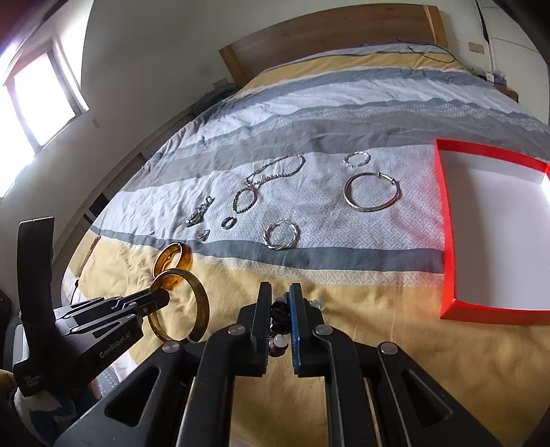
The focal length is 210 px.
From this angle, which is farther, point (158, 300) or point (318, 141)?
point (318, 141)

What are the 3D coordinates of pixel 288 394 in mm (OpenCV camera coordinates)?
(6, 119, 125)

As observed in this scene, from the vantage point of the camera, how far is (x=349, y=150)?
0.991 ft

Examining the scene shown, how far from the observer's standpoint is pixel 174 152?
76.8 centimetres

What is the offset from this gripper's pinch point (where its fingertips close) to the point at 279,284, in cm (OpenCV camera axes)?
(-0.1, 1.1, 6.7)

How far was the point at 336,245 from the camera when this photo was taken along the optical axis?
202mm

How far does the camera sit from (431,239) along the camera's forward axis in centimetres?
16.4

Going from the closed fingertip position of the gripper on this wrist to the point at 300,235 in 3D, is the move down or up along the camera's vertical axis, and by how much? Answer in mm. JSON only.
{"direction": "up", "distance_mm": 36}

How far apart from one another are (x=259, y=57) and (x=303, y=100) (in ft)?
4.198

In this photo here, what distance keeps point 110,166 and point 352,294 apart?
5.413ft

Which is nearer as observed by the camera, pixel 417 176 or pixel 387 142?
pixel 417 176

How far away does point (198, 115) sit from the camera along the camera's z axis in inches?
64.55

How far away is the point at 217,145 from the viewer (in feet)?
1.877

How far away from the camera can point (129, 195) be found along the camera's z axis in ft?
2.004

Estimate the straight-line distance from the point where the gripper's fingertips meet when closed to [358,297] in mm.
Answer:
73

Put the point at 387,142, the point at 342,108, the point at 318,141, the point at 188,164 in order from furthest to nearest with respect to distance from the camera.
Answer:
the point at 188,164 → the point at 342,108 → the point at 318,141 → the point at 387,142

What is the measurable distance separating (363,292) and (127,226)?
55.0 centimetres

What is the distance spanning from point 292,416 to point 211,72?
90.70 inches

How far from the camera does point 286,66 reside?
3.534 ft

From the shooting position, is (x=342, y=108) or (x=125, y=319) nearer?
(x=125, y=319)

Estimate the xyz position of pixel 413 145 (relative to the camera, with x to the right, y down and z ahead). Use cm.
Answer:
(20.1, -13.4, 25.2)

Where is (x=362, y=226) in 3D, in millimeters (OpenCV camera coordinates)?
(85, -8, 206)

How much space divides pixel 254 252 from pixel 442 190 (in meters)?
0.214

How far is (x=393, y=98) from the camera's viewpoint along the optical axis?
15.97 inches

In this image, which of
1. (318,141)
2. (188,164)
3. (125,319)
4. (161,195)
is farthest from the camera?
(188,164)

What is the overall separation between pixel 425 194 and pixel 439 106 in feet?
1.093

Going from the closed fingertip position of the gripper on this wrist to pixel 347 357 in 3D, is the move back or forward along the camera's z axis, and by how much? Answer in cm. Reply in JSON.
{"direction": "back", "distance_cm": 6.9}
